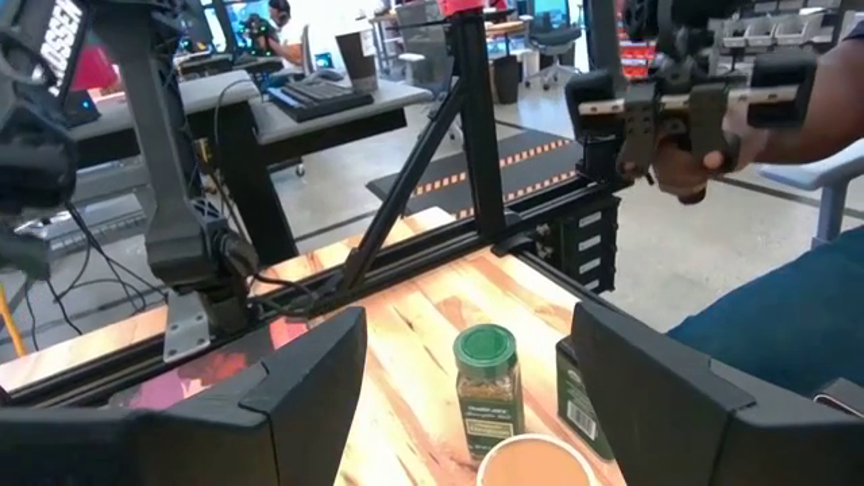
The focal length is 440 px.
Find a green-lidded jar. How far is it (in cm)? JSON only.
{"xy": [488, 385], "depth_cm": 30.3}
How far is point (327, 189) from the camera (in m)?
3.055
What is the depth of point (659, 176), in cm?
35.3
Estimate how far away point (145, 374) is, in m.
0.483
